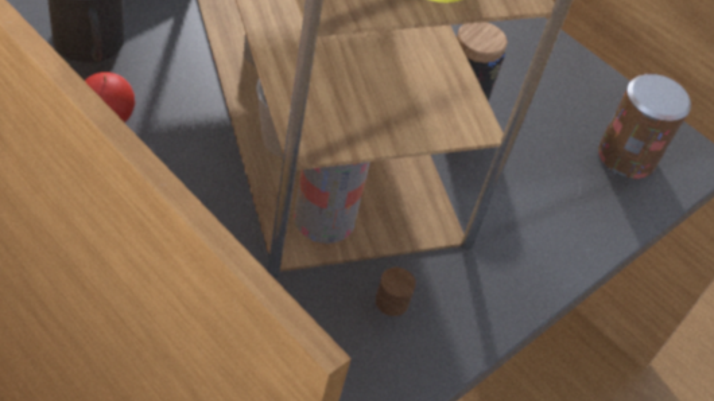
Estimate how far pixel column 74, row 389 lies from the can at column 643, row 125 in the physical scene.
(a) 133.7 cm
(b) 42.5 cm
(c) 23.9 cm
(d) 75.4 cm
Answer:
d
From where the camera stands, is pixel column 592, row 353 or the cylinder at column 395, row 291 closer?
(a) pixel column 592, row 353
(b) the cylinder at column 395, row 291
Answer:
b
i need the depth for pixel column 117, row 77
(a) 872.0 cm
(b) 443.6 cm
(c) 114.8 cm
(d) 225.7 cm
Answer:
c
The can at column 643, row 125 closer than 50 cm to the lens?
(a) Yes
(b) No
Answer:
b
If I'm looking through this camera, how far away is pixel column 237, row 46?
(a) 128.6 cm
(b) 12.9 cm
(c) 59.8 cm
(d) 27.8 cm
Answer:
a
